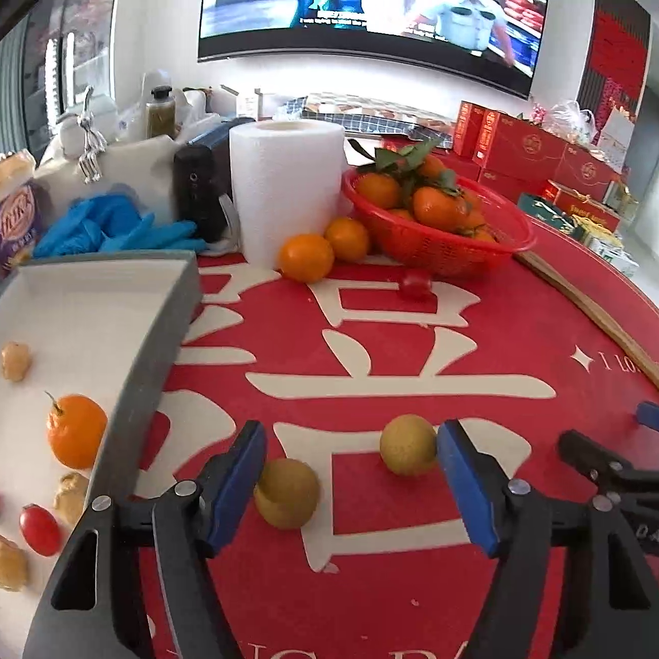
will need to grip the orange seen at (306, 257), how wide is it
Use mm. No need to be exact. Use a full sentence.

To fit around the orange seen at (306, 257), the fingers should spread 37 millimetres.

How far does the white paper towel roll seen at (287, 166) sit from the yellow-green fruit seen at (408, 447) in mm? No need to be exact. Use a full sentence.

The vector from the yellow-green fruit seen at (408, 447) to the white paper towel roll seen at (287, 166) has a length of 169 millimetres.

